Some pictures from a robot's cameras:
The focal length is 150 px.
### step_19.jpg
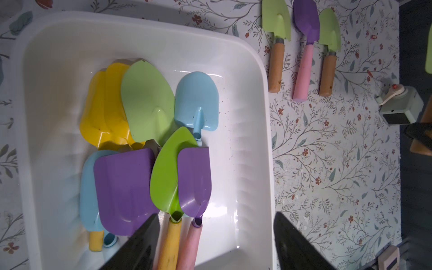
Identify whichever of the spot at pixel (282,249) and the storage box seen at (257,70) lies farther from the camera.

The storage box seen at (257,70).

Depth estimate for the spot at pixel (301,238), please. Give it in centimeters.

7.2 centimetres.

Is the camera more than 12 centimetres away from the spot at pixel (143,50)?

Yes.

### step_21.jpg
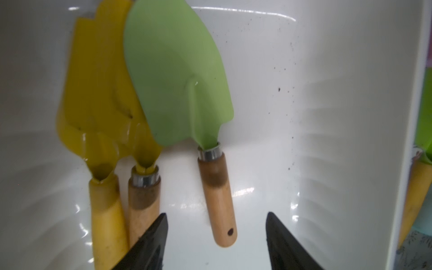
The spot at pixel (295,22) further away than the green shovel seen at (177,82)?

Yes.

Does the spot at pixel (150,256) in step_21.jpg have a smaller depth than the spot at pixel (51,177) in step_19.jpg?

Yes.

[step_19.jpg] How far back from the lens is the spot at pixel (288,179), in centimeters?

31.1 centimetres.

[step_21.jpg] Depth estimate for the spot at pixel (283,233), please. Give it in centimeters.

7.4 centimetres.

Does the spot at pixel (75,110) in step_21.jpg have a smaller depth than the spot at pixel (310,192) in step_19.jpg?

Yes.

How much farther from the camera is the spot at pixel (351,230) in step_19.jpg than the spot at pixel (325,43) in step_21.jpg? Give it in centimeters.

27.3 centimetres.

